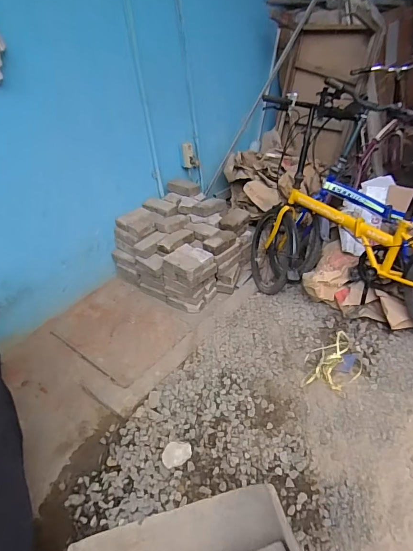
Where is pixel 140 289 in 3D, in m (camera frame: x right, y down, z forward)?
(-0.426, 0.092, 2.467)

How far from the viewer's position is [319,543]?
116.7cm

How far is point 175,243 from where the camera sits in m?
2.286

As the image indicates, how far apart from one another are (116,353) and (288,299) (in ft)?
3.216

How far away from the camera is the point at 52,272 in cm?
224.2

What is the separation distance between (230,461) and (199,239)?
1.284 m

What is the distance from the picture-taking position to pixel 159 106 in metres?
2.454

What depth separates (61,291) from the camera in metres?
2.288

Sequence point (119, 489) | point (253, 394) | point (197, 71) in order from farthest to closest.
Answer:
point (197, 71) → point (253, 394) → point (119, 489)

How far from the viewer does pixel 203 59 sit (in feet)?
8.450

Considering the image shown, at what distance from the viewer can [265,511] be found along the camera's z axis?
21.30 inches

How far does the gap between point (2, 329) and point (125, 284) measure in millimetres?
762

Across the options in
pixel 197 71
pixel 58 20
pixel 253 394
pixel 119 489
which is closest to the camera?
pixel 119 489

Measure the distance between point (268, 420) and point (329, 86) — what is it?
1514 mm

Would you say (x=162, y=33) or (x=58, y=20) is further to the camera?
(x=162, y=33)

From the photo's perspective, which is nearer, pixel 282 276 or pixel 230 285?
pixel 282 276

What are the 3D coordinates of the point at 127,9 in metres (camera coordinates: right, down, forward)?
(-0.418, -1.401, 2.071)

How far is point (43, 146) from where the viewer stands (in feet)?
6.748

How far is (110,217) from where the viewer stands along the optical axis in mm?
2418

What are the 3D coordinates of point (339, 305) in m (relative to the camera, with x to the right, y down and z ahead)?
(0.649, 0.144, 1.849)

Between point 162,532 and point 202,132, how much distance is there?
8.508 ft

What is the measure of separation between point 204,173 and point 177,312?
1.149m
